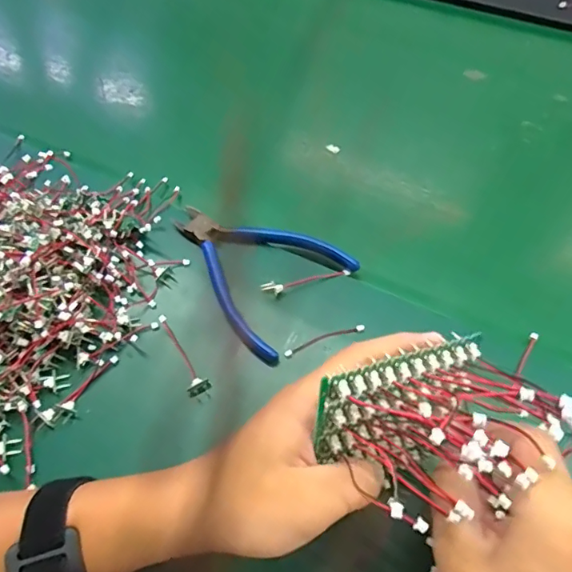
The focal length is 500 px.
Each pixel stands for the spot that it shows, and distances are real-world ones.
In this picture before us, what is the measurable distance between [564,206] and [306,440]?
373mm

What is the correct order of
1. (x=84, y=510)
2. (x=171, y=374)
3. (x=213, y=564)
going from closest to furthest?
(x=84, y=510) → (x=213, y=564) → (x=171, y=374)

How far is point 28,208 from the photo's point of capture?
0.367m

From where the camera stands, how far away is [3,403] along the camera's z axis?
12.69 inches

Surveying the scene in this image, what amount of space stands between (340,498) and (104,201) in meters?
0.298

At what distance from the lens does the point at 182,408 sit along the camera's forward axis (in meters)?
0.332

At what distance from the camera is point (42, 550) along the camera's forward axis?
0.220 m

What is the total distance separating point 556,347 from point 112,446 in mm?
398

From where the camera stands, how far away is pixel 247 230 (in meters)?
0.393

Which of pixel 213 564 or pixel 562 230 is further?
pixel 562 230

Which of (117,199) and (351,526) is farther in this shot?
(117,199)

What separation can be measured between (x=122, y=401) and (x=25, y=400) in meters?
0.062

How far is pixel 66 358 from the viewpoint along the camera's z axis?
34.4cm

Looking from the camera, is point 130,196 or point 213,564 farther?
point 130,196

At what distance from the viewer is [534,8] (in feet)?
1.867

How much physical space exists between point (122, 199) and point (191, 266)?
0.084 meters

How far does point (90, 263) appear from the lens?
36.0 cm

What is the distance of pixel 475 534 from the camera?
219 mm

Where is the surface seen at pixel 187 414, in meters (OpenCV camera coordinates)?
(-0.066, 0.085, 0.331)

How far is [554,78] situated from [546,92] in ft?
0.062

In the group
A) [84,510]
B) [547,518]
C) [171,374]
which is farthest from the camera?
[171,374]

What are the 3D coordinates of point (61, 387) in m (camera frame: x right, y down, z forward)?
(-0.154, 0.069, 0.337)

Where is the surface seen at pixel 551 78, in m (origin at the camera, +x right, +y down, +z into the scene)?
(0.255, -0.200, 0.501)
